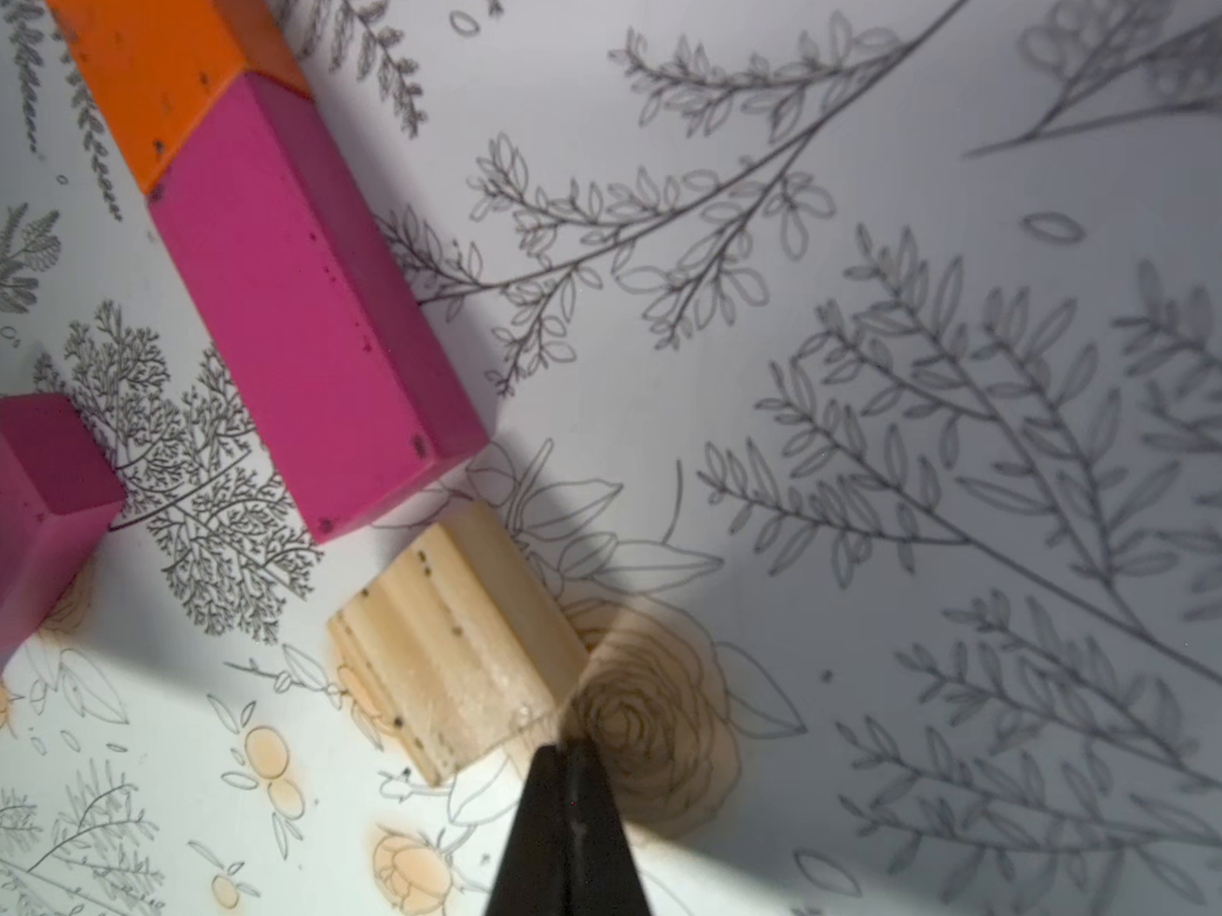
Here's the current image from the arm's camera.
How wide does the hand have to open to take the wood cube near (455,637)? 0.032 meters
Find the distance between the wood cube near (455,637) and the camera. 0.085 meters
